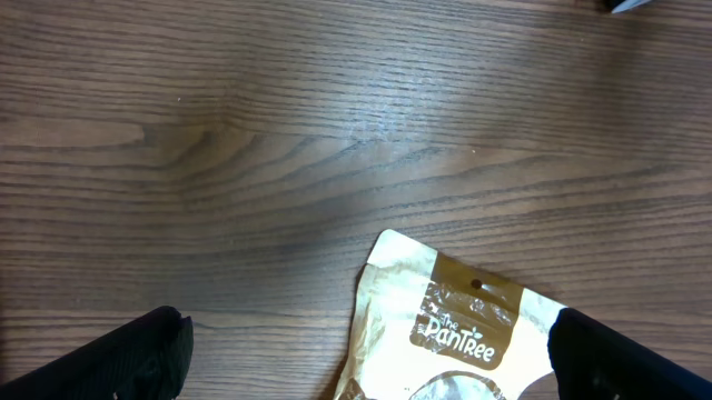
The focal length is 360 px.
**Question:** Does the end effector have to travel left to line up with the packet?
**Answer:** no

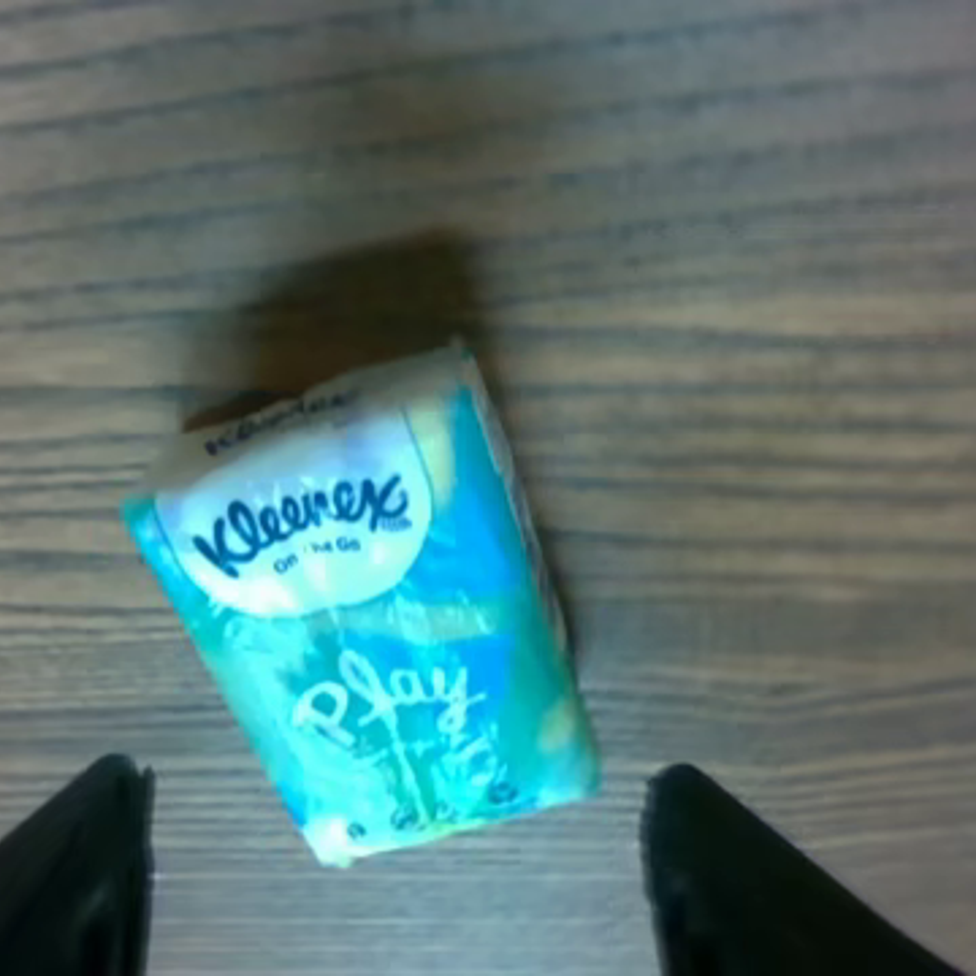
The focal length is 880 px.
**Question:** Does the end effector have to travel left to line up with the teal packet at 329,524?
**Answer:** yes

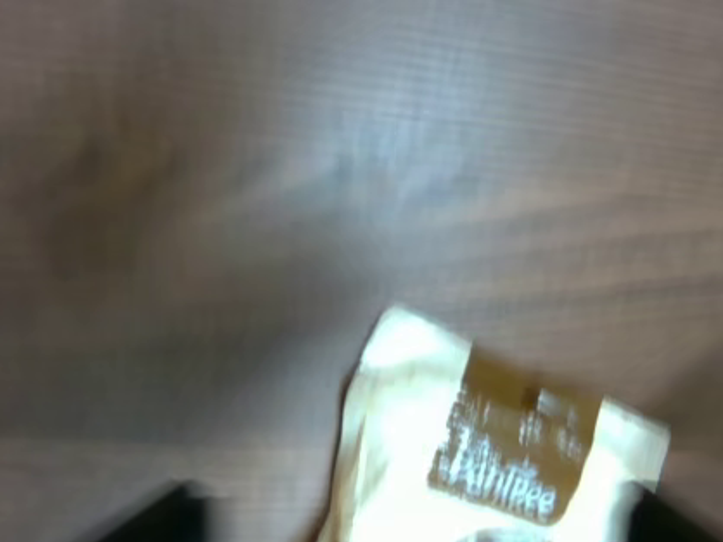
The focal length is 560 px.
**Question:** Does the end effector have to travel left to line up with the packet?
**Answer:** no

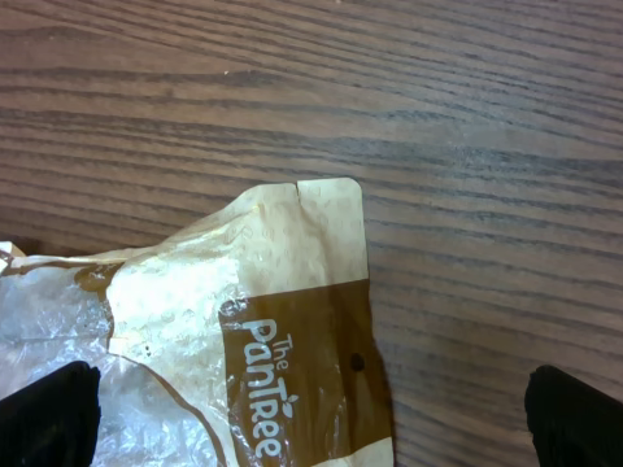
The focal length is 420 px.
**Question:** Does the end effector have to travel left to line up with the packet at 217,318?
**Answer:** yes

